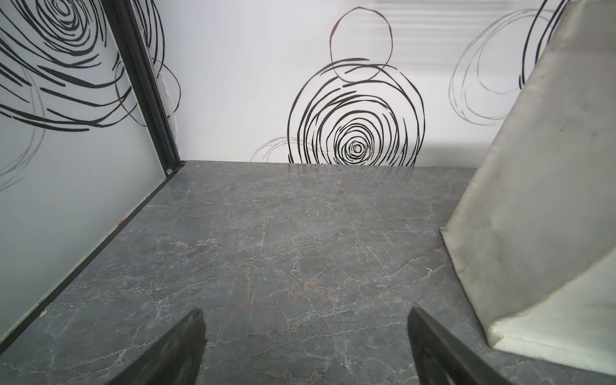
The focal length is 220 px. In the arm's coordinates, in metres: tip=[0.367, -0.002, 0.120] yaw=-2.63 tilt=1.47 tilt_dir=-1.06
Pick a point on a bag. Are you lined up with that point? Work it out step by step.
Bag: pixel (533, 200)
Where the gripper would land, going straight down: below the image
Offset right in the image ≈ 0.190 m
Offset up in the image ≈ 0.096 m
Image right, in the arm's axes = (cos(yaw), sin(yaw)) = (cos(-2.63), sin(-2.63)) = (-0.872, -0.490)
Image up, in the arm's axes = (-sin(yaw), cos(yaw)) = (0.490, -0.872)
Move = offset right · image right + offset up · image up = 0.190 · (-0.872, -0.490) + 0.096 · (0.490, -0.872) = (-0.119, -0.177) m
Goal = tip + move = (0.367, -0.002) + (-0.119, -0.177) = (0.248, -0.179) m
Distance to move = √((-0.119)² + (-0.177)²) = 0.213 m
Lined up (within 0.02 m)? 0.213 ≥ 0.02, so no
